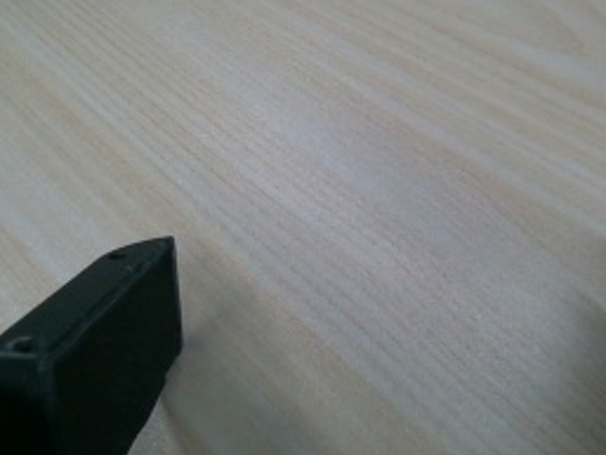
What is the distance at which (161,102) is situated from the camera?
13.4 centimetres

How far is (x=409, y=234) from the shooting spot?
0.11 m

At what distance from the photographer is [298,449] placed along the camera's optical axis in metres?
0.09

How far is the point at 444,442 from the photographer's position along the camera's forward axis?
91 mm

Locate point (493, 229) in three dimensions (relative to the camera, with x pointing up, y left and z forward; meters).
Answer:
(-0.001, -0.042, 0.110)

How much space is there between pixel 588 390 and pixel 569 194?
0.04m

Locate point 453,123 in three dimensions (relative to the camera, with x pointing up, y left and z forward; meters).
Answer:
(0.026, -0.038, 0.124)

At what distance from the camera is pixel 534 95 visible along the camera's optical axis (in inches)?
4.95

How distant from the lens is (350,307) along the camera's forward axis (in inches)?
4.14

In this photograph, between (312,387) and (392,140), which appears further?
(392,140)

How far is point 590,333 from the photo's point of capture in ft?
0.32

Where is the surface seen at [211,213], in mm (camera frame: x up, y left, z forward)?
(3, 20, 118)

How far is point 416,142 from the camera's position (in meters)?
0.12

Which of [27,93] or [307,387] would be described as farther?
[27,93]

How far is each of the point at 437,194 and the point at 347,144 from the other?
0.97 inches

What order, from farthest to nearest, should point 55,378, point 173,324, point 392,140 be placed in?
point 392,140 > point 173,324 > point 55,378

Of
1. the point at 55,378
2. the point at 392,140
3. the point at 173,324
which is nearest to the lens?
the point at 55,378

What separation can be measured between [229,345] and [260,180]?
0.04 meters

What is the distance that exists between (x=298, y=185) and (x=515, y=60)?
2.69 inches

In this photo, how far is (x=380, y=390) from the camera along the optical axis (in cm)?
9.7

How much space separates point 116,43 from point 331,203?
7.8 cm

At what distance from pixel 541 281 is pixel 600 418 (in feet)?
0.09

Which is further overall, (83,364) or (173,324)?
(173,324)
